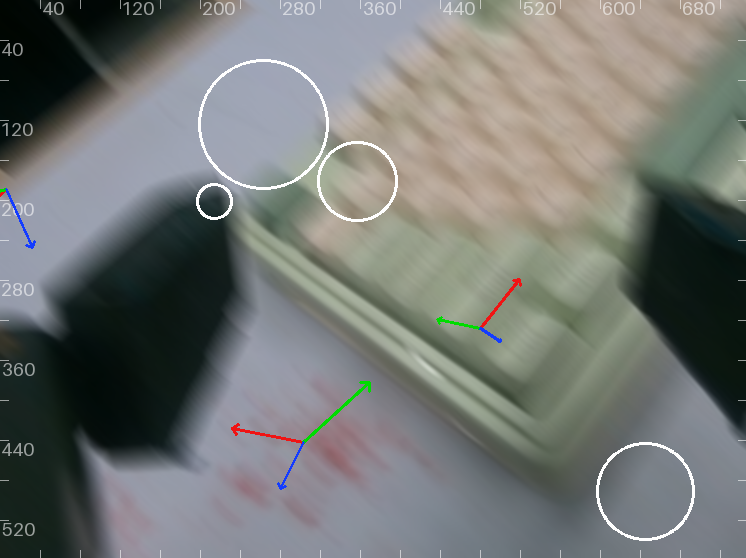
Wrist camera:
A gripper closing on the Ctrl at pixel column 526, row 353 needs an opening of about 1.6 cm.
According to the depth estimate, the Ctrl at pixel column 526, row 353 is 13.2 cm from the camera.
